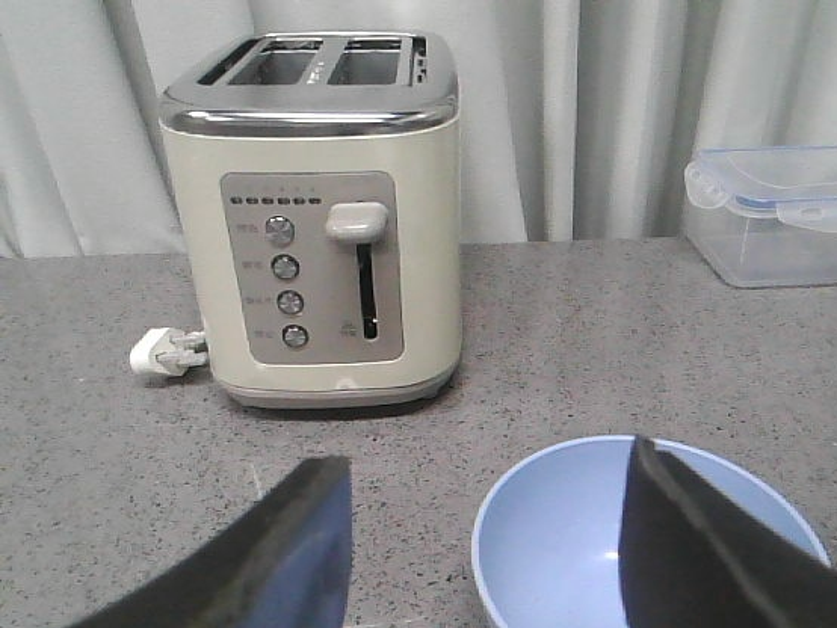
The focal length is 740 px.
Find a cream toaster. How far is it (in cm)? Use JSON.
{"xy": [313, 142], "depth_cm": 34.8}
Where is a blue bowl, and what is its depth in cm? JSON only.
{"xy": [549, 520], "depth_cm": 33.4}
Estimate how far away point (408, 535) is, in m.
0.364
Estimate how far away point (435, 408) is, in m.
0.451
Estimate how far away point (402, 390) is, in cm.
42.7
